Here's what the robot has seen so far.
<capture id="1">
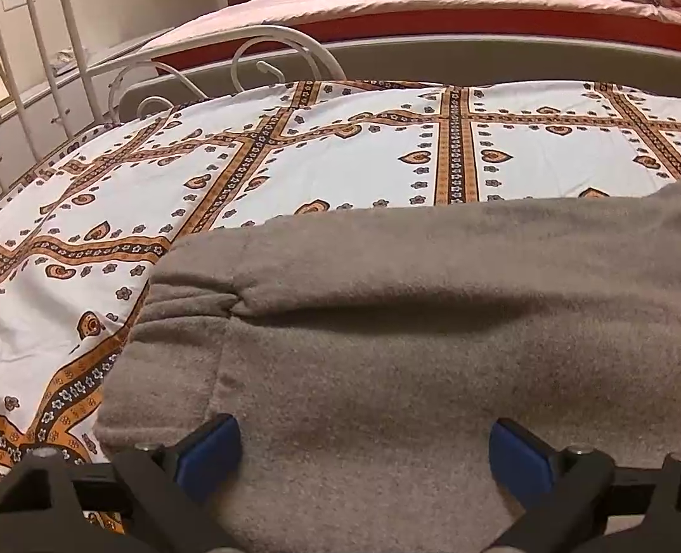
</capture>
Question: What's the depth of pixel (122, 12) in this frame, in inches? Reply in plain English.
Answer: Seen from the camera, pixel (122, 12) lies at a depth of 100.6 in.

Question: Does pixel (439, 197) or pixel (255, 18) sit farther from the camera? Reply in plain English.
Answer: Seen from the camera, of pixel (439, 197) and pixel (255, 18) the further one is pixel (255, 18).

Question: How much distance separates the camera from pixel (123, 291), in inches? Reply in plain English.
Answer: From the viewpoint of this photo, pixel (123, 291) is 11.8 in away.

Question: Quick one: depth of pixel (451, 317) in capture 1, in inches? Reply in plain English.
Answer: Along the camera's viewing axis, pixel (451, 317) in capture 1 is 6.9 in out.

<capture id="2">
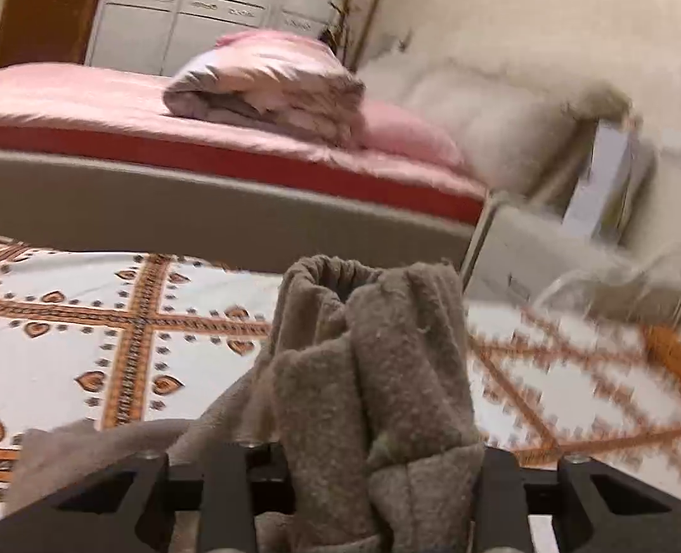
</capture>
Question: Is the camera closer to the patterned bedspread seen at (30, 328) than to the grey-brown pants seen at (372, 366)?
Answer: No

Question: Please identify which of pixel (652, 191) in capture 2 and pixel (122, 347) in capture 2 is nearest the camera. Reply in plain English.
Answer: Comparing how far pixel (652, 191) in capture 2 and pixel (122, 347) in capture 2 are from the camera, the nearer is pixel (122, 347) in capture 2.

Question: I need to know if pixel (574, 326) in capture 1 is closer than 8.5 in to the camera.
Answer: Yes

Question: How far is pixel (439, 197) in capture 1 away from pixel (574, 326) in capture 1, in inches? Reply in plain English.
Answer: The actual distance between pixel (439, 197) in capture 1 and pixel (574, 326) in capture 1 is close to 6.5 in.

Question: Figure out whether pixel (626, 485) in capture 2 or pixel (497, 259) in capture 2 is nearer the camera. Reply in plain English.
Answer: Checking pixel (497, 259) in capture 2 against pixel (626, 485) in capture 2, the one with less depth is pixel (626, 485) in capture 2.

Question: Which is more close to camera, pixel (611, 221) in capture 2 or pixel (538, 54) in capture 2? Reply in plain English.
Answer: From the camera's viewpoint, the closer of pixel (611, 221) in capture 2 and pixel (538, 54) in capture 2 is pixel (611, 221) in capture 2.

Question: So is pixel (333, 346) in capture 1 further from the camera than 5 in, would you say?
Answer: Yes

